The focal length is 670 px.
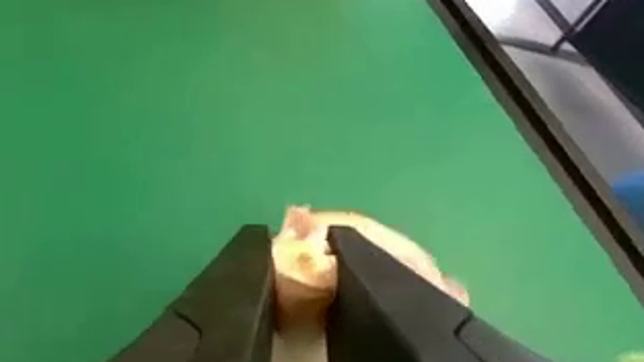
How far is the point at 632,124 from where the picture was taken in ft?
6.190

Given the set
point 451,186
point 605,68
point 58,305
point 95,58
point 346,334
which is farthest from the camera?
point 605,68

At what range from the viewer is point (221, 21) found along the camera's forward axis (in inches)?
6.78

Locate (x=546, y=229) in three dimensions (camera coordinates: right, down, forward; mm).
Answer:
(54, 12, 176)

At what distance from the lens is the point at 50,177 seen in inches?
4.81

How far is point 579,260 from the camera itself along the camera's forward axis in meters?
0.174

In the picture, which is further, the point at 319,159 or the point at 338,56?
the point at 338,56

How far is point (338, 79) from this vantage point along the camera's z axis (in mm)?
178

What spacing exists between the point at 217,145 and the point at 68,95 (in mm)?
34

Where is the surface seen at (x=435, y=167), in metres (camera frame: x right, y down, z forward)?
(0.027, -0.004, 0.172)

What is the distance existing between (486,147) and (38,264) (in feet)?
0.399

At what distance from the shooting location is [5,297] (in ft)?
0.345

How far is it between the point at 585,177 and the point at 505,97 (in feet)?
0.103

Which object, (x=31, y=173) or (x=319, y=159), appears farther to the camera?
(x=319, y=159)

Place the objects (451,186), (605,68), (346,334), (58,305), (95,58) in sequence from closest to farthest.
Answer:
(346,334)
(58,305)
(95,58)
(451,186)
(605,68)

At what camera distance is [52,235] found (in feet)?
0.379

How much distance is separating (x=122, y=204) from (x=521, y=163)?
0.111 metres

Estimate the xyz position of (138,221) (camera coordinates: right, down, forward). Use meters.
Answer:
(-0.035, 0.008, 0.125)

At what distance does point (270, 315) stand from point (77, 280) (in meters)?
0.041

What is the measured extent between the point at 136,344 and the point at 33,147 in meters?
0.074

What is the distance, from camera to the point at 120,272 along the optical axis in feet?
0.385

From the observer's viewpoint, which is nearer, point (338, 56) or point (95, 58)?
point (95, 58)

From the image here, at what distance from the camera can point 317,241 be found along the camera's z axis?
0.101 metres
